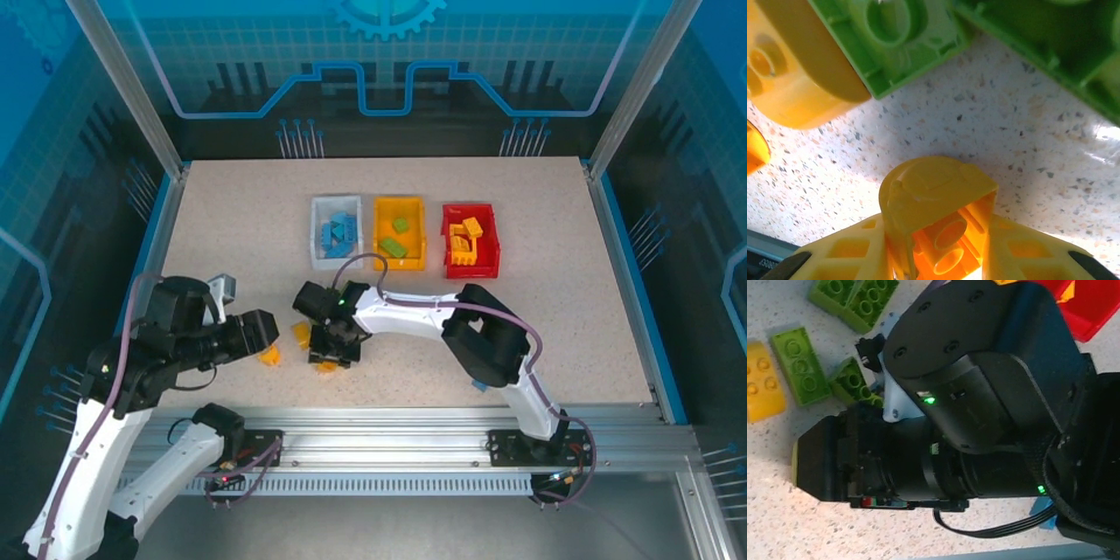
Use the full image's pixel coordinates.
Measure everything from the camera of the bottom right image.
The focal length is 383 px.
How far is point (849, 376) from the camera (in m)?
0.340
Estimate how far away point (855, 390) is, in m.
0.349
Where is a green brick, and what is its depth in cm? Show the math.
Location: (801, 363)
Edge pixels: (785, 331), (816, 402)
Size in the image = √((816 - 785)² + (402 - 331)²) = 77 px
Actual size ≈ 6.6 cm
Depth = focal length · actual size / size in the image = 383 · 6.6 / 77 = 32.8 cm
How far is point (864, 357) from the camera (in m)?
0.276
